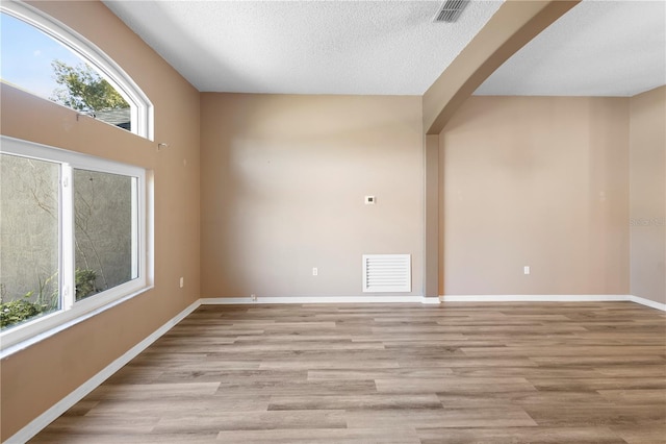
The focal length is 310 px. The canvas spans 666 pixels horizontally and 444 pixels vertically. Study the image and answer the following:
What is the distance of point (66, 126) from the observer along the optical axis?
194 cm

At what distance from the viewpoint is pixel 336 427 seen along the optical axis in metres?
1.83

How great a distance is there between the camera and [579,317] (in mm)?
3680

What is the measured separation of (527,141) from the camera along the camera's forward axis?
4.28 meters

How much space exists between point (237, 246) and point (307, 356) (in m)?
2.05

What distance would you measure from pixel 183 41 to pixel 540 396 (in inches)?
161

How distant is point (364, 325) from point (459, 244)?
1.87m

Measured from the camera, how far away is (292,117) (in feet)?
13.8

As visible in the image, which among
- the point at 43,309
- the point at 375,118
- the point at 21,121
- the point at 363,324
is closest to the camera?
the point at 21,121

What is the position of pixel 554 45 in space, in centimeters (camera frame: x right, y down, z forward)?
(210, -167, 290)

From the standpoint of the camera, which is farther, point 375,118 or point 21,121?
point 375,118

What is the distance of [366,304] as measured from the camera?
4180mm

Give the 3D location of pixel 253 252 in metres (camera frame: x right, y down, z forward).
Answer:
(-1.10, 0.42, 4.21)

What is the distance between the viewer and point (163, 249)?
324cm

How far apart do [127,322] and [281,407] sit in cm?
157

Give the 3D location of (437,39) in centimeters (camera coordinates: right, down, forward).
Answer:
(96, -167, 280)

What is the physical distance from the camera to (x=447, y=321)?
140 inches

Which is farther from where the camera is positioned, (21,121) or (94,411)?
(94,411)

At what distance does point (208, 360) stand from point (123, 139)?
201cm

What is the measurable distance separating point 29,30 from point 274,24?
5.26 ft

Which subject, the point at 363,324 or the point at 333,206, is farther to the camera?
the point at 333,206

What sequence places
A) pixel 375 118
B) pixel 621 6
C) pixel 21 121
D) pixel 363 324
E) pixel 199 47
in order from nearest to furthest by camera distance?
pixel 21 121, pixel 621 6, pixel 199 47, pixel 363 324, pixel 375 118

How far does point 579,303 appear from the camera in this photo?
165 inches
